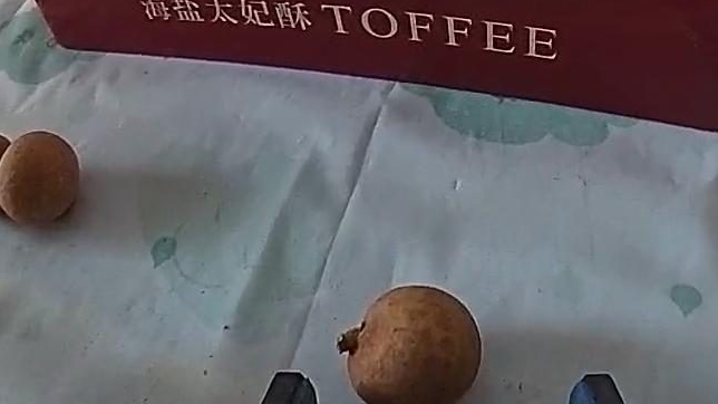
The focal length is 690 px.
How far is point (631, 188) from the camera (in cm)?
16.1
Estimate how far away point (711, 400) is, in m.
0.130
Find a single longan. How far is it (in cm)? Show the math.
Location: (415, 352)
Edge pixels: (364, 402), (463, 304)
Span in the image = sqrt((463 - 364)^2 + (402 - 304)^2) = 139 px
Real span: about 2.6 cm
Distance = focal length * real span / span in the image = 690 * 2.6 / 139 = 12.9 cm
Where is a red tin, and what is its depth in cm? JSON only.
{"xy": [446, 28], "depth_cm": 16.7}
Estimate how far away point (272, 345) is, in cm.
14.4
